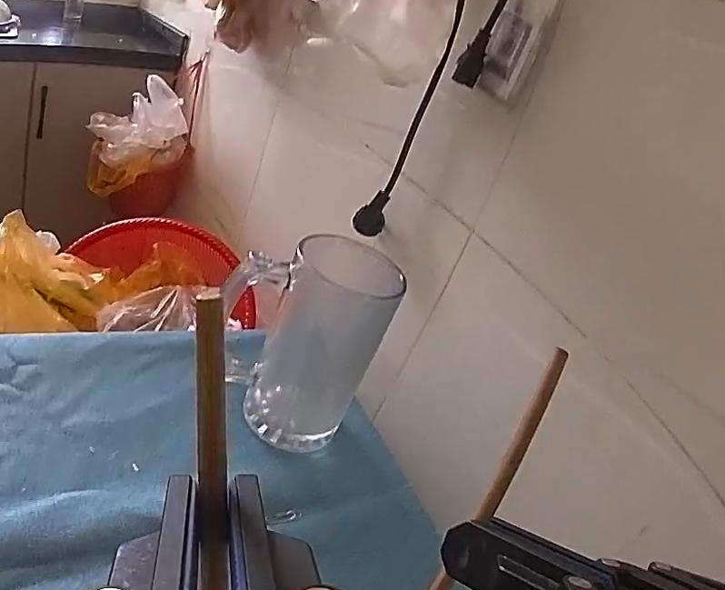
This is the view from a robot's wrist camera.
Does pixel (508,20) lie beyond 200 mm of the camera?

Yes

Determine whether pixel (493,120) is positioned farther from the camera than pixel (636,388).

Yes

Identify whichever of pixel (330,200) and pixel (195,182) lies farther from the camera.

Pixel (195,182)

How far back from the lens is pixel (96,221)?

~1301 mm

i need the depth for pixel (540,214)

~481 mm

